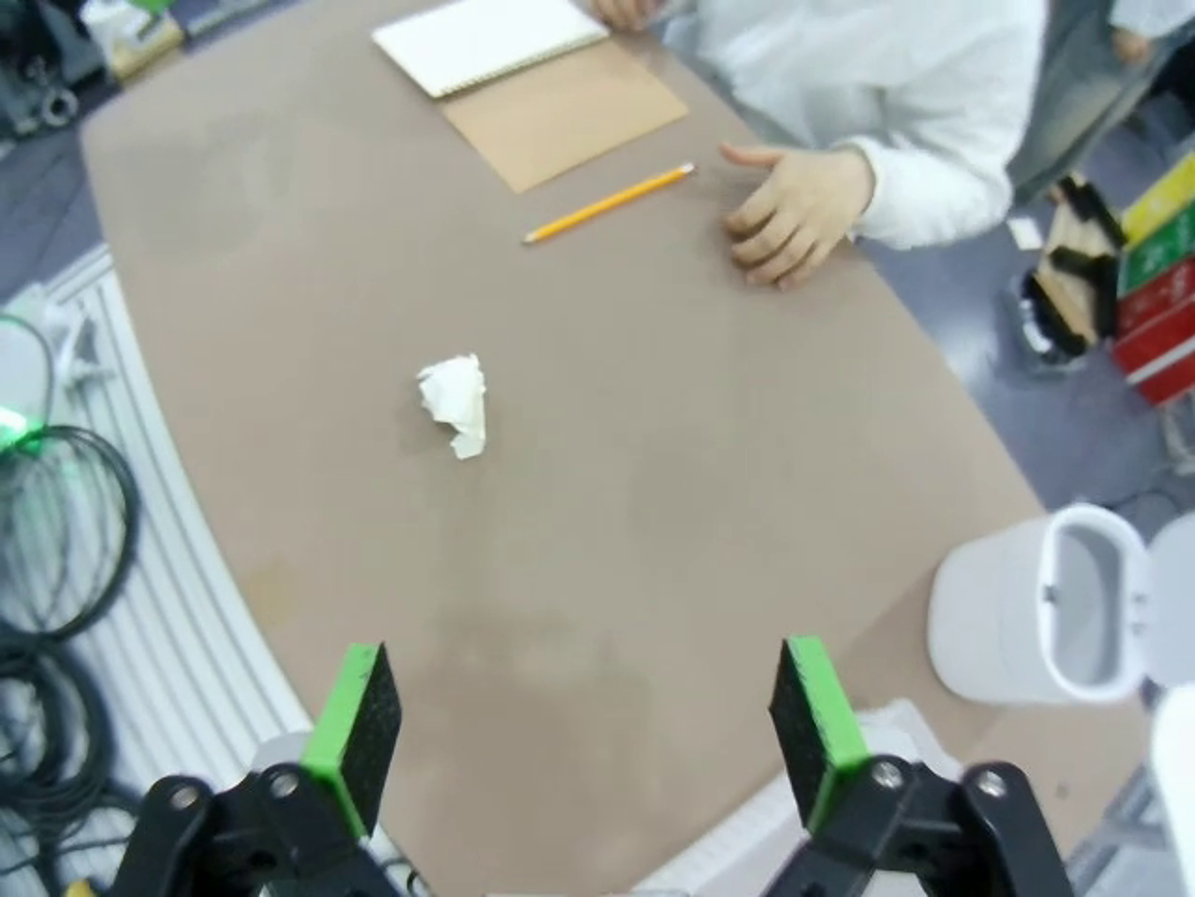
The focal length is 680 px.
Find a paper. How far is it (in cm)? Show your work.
Position in the image: (450, 384)
Edge pixels: (443, 361), (475, 455)
Span in the image = sqrt((475 - 443)**2 + (455 - 361)**2) = 99 px
Actual span ~ 7.0 cm
Depth = focal length * actual span / span in the image = 680 * 7.0 / 99 = 48.1 cm
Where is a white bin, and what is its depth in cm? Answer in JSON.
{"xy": [1039, 606], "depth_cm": 36.4}
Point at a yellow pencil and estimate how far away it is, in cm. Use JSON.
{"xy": [686, 169], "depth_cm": 57.5}
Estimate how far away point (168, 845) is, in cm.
7.0
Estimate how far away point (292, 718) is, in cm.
52.8
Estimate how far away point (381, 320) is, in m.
0.504
